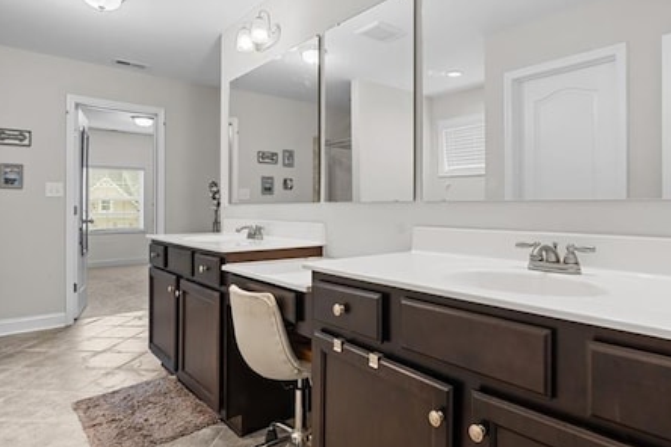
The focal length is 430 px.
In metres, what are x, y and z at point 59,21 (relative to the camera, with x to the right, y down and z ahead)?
(-2.14, -1.59, 3.44)

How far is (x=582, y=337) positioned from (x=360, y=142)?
1.60m

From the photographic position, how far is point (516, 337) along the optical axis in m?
0.88

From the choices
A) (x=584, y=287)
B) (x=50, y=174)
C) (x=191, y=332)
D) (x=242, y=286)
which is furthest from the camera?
(x=50, y=174)

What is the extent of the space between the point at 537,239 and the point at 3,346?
423cm

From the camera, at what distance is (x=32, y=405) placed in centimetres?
262

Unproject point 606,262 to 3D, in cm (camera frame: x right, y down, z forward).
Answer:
(81, 11, 121)

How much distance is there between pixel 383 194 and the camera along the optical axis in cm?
205

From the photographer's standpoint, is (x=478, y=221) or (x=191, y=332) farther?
(x=191, y=332)

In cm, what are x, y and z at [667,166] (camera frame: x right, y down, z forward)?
(92, -16, 110)

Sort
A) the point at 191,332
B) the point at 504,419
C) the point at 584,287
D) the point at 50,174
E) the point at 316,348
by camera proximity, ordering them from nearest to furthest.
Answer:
the point at 504,419
the point at 584,287
the point at 316,348
the point at 191,332
the point at 50,174

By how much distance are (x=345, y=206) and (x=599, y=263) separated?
133 cm

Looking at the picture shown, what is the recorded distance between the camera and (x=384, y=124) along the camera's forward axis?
6.78 feet

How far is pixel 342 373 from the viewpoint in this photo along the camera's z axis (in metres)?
1.36

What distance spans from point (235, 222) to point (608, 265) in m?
2.72

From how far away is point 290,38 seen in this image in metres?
2.70

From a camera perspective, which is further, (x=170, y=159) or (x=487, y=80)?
(x=170, y=159)

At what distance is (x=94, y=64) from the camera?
4477 mm

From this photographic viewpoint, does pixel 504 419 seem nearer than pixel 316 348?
Yes

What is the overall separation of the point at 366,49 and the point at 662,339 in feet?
6.07

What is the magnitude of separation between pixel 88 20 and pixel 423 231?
3234 millimetres

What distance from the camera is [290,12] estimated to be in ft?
8.80

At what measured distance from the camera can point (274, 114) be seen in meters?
2.92
